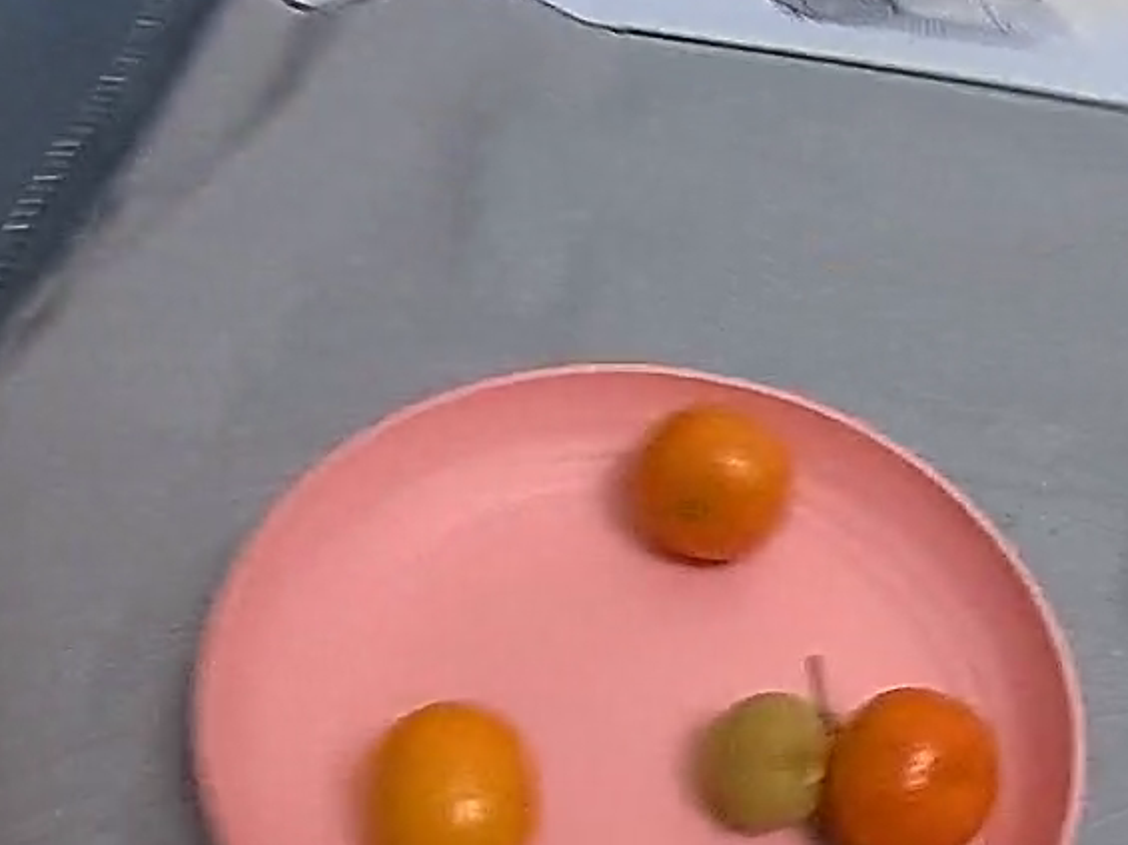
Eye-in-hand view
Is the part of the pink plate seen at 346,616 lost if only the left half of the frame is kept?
no
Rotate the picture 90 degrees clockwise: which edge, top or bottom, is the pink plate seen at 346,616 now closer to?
top
